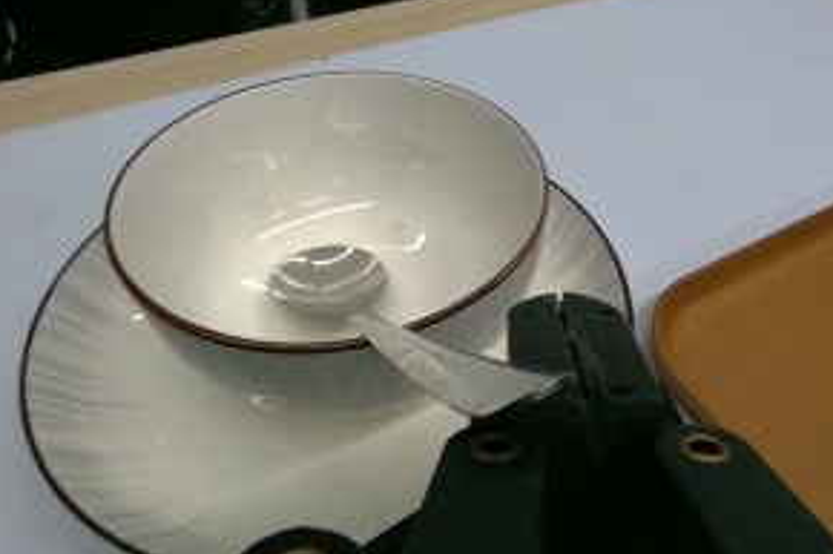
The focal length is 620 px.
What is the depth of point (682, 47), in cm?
38.3
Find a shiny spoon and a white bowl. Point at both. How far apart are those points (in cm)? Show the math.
Shiny spoon: at (328, 279), depth ≈ 19.9 cm
White bowl: at (377, 162), depth ≈ 21.0 cm
Difference in the image plane ≈ 4.2 cm
Depth difference = 21.0 - 19.9 = 1.1 cm
Total distance = sqrt(difference in the image plane^2 + depth difference^2) = sqrt(4.2^2 + 1.1^2) = 4.3 cm
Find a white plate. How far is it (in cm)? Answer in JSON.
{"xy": [193, 469], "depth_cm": 17.5}
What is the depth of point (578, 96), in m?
0.338
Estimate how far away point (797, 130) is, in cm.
32.8
